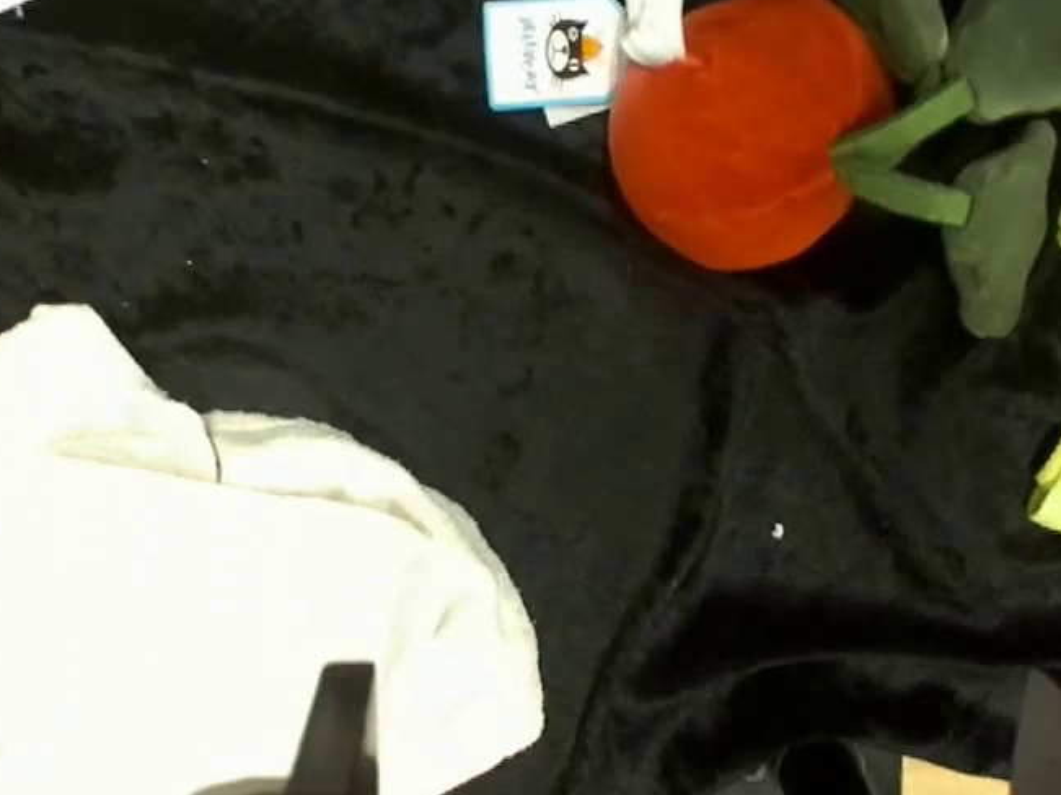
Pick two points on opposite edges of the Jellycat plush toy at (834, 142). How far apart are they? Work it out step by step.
Actual span ≈ 13.5 cm
Opposite edges: (610, 142), (1055, 142)
Span in pixels = 1055 - 610 = 445 px
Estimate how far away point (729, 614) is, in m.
0.439
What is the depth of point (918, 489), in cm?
42.1
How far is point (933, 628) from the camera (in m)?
0.436
